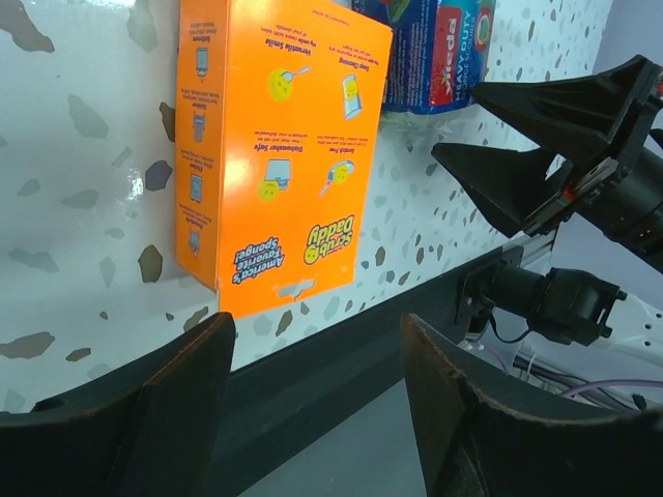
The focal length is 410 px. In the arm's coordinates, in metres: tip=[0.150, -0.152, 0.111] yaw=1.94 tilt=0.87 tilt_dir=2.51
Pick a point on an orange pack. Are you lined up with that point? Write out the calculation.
Orange pack: pixel (282, 82)
Going straight down, the gripper lands at: (224, 265)
Error right in the image ≈ 0.035 m
Error up in the image ≈ 0.079 m
Image right, in the arm's axes = (cos(yaw), sin(yaw)) = (cos(1.94), sin(1.94)) = (-0.361, 0.933)
Image up, in the arm's axes = (-sin(yaw), cos(yaw)) = (-0.933, -0.361)
Move = error right * image right + error up * image up = 0.035 * (-0.361, 0.933) + 0.079 * (-0.933, -0.361) = (-0.086, 0.004) m
Goal = tip + move = (0.150, -0.152) + (-0.086, 0.004) = (0.064, -0.148) m
Length of the move = sqrt((-0.086)^2 + 0.004^2) = 0.086 m
Lined up (within 0.02 m)? 0.086 >= 0.02, so no
